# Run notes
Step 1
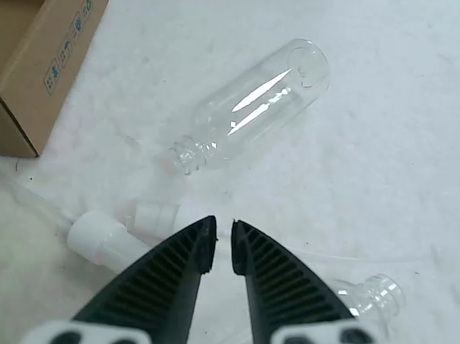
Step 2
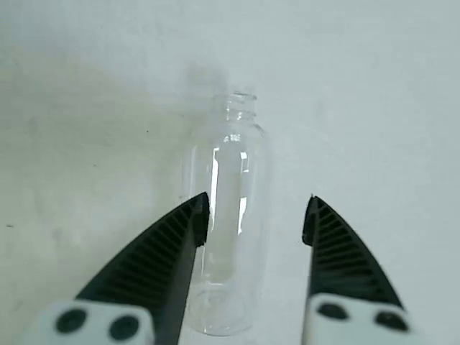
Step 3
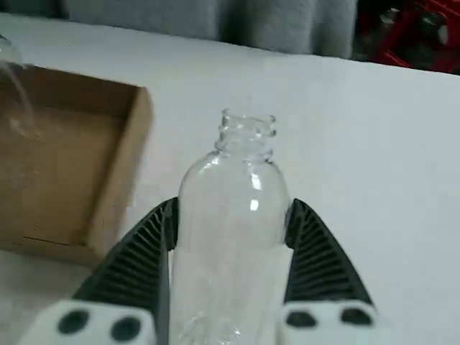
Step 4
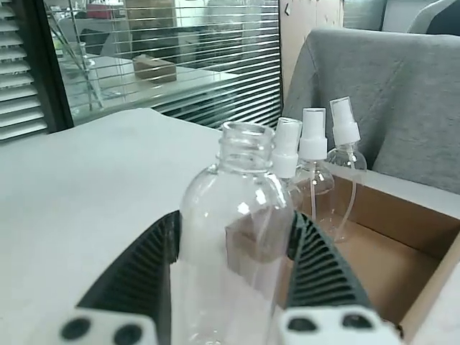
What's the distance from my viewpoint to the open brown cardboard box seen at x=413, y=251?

33.7 cm

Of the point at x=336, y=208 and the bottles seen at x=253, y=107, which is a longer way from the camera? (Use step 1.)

The bottles seen at x=253, y=107

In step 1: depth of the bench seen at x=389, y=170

23.8 cm

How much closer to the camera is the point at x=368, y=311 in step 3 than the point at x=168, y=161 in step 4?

48.2 cm

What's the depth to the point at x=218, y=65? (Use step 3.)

42.4 cm

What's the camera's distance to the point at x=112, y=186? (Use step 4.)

47.9 cm

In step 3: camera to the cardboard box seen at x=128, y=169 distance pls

29.0 cm

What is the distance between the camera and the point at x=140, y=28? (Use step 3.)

40.3 cm

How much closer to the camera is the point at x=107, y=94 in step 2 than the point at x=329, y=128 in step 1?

9.4 cm

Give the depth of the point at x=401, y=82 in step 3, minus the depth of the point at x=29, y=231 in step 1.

28.0 cm

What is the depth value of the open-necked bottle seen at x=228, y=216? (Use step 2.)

18.2 cm

